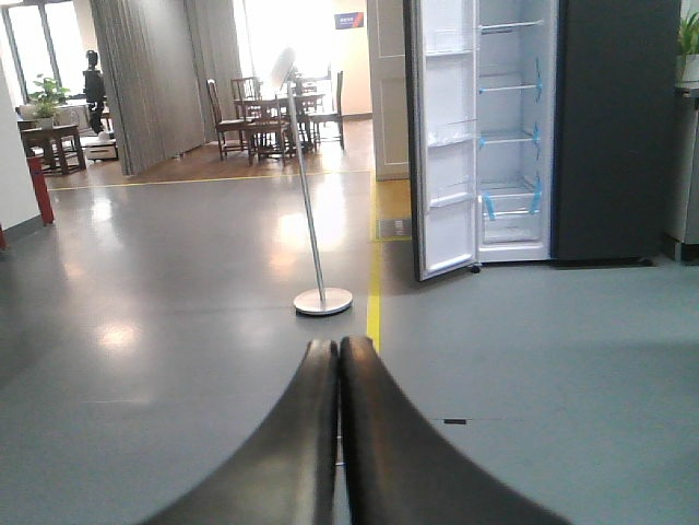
The camera sees the spot at (226, 334) at a depth of 7.3 ft.
The range from the camera to the tall dark grey fridge at (612, 131) is 7.9 ft.
From the viewpoint of this photo, the spot at (576, 131) is 7.9 ft away.
The photo places the spot at (606, 132) at a depth of 7.9 ft.
In camera coordinates, the spot at (473, 83) has a depth of 7.7 ft.
